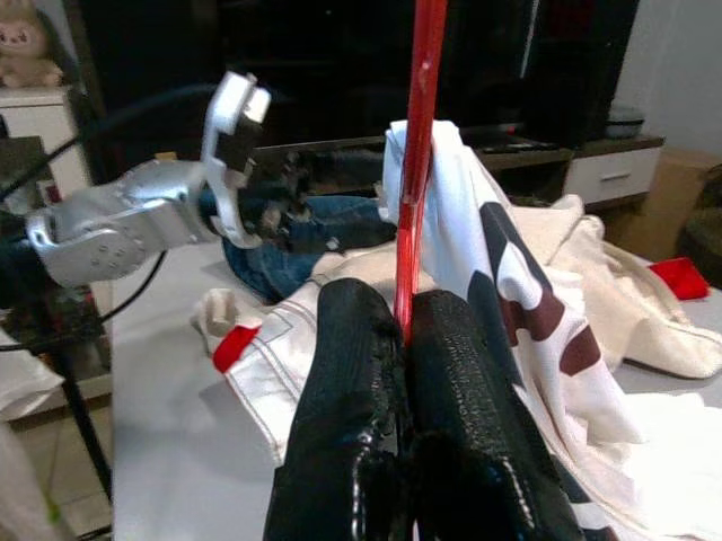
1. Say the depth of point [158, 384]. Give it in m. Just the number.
0.407
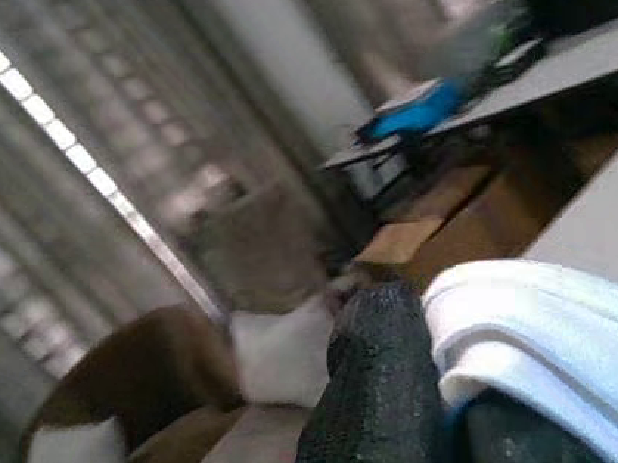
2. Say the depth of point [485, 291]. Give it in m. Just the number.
0.075
